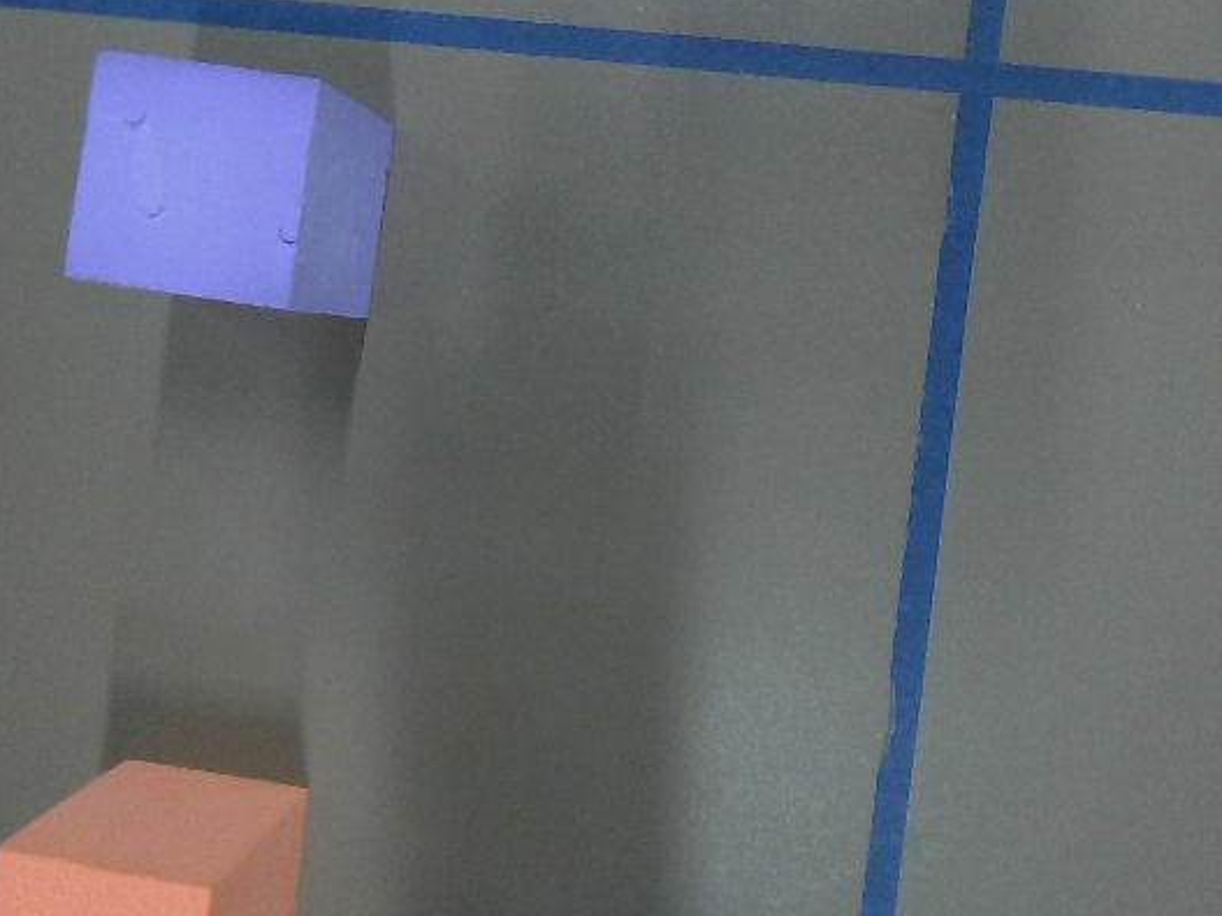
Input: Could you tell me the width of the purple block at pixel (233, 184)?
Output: The purple block at pixel (233, 184) has a width of 5.8 cm.
